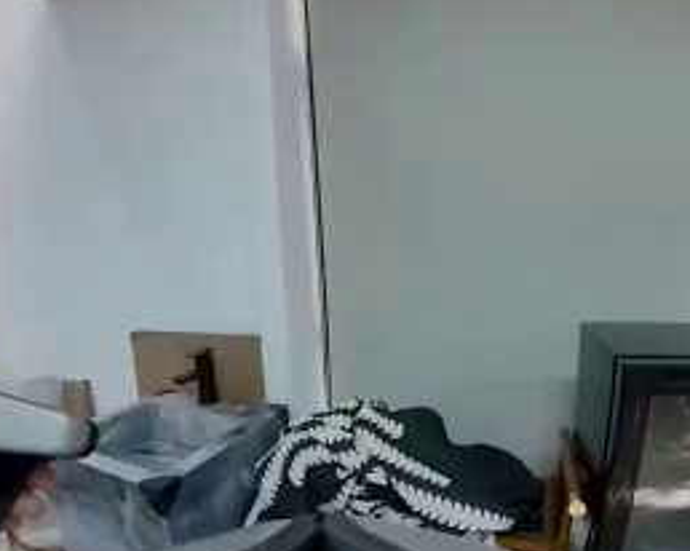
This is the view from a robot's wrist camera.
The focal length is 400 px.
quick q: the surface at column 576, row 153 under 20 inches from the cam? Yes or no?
no

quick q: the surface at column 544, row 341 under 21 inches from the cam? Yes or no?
no

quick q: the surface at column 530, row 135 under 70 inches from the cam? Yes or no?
yes

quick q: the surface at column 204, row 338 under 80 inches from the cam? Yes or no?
yes

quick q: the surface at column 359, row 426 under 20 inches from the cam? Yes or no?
no

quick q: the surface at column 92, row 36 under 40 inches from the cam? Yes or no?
no

